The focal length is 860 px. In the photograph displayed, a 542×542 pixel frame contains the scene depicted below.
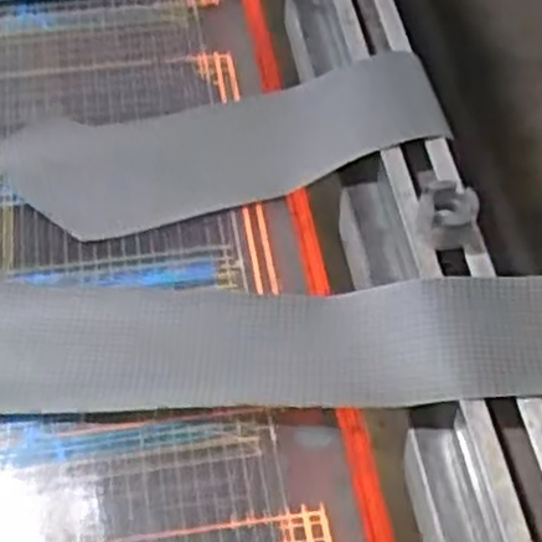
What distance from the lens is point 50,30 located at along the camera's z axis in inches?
29.26

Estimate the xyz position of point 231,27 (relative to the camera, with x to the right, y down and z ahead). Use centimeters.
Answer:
(-3.4, -20.9, 75.1)

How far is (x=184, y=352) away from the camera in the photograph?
545 mm

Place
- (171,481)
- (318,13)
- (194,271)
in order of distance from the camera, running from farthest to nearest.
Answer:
1. (318,13)
2. (194,271)
3. (171,481)

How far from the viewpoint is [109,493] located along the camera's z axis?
1.659ft

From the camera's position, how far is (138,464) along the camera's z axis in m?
0.515

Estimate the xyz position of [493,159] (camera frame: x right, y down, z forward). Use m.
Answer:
(0.413, -0.207, 1.619)

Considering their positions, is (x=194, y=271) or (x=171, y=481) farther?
(x=194, y=271)

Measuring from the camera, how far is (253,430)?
52.8 centimetres

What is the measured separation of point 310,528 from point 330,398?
0.079 meters

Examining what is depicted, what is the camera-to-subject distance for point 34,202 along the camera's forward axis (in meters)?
0.623

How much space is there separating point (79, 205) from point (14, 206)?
0.048m

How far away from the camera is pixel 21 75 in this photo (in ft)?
2.331

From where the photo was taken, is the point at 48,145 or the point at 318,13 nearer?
the point at 48,145

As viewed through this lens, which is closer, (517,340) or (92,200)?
(517,340)

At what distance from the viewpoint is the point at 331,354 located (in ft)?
1.782

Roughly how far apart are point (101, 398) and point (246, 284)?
129 mm

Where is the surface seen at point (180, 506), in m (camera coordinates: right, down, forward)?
(-0.053, 0.138, 0.499)

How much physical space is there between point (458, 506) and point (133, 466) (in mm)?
194

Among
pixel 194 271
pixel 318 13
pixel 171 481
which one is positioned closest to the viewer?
pixel 171 481

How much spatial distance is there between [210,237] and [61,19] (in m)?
0.274

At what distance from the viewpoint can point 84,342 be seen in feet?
1.803

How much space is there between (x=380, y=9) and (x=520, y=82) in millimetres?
1131
